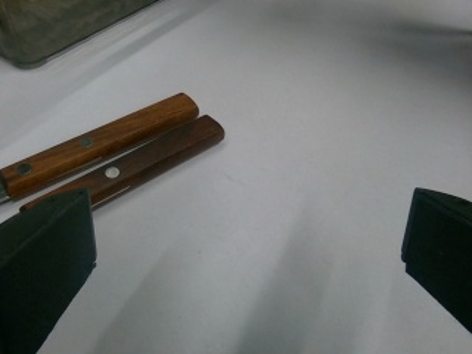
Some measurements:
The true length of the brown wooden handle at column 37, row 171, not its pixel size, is 3.8 inches.
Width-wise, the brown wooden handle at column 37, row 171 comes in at 0.6 inches.
